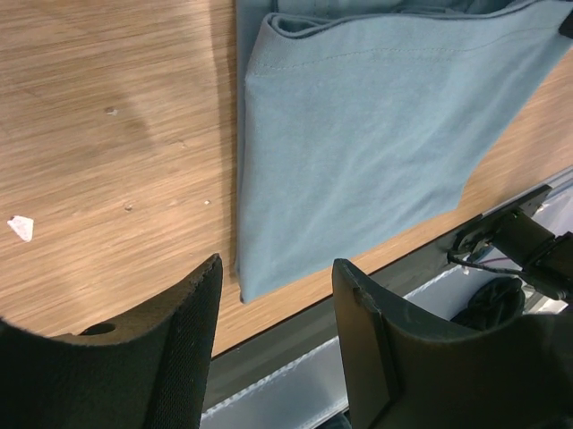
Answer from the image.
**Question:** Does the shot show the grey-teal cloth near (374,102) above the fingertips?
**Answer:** yes

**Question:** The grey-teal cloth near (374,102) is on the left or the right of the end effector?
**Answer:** right

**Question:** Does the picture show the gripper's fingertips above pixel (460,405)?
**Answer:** yes

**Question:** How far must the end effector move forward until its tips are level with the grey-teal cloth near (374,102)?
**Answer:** 8.9 cm

